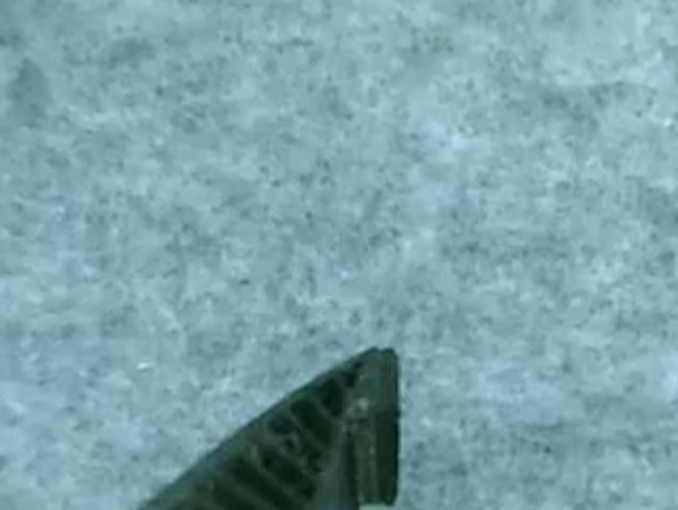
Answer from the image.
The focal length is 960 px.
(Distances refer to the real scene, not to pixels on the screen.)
Going straight from the spot at pixel (18,198) to the spot at pixel (676,7) covers ninety-six millimetres.
Going straight from the spot at pixel (555,472) to the spot at pixel (585,13) covers sixty-three millimetres.
Going straight from the spot at pixel (164,313) to the spot at pixel (428,432) covers forty millimetres.
The picture puts the spot at pixel (676,7) at a depth of one hundred twenty-seven millimetres.
